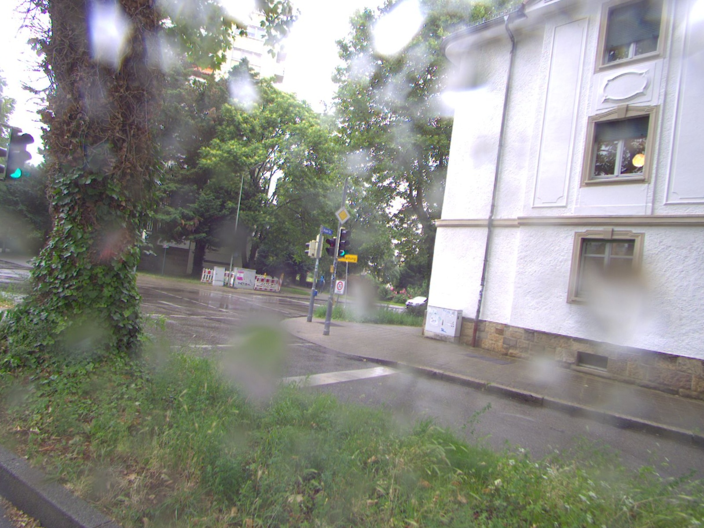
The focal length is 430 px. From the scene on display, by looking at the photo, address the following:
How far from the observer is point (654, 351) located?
33.5 ft

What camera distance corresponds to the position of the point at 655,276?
10.5 meters

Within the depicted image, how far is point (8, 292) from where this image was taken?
30.1 feet

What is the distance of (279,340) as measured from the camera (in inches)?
421

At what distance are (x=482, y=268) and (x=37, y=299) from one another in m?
12.6

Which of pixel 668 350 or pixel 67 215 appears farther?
pixel 67 215

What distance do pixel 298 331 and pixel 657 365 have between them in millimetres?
9029

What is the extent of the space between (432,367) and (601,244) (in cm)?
608

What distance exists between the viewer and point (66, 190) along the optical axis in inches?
1195

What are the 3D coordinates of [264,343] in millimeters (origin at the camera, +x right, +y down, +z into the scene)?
(-2032, 1776, 9924)

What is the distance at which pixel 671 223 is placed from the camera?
10322 millimetres

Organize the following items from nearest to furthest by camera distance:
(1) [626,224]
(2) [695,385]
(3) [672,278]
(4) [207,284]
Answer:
(2) [695,385] < (3) [672,278] < (1) [626,224] < (4) [207,284]

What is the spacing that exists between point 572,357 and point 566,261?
2442 millimetres

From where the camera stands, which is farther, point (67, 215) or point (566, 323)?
point (67, 215)

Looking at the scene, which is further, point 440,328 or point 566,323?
point 440,328

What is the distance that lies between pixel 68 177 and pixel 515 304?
103 ft

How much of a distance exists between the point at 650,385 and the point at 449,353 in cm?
449

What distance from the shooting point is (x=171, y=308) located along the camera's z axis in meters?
13.6

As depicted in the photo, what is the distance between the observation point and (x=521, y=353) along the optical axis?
1227cm

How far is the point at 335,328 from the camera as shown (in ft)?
49.3

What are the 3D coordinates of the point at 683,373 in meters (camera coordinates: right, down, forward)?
(7.26, 2.33, 9.82)

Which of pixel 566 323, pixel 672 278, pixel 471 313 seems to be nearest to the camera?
pixel 672 278

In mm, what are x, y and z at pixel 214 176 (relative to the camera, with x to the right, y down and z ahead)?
(-10638, -6479, 33218)
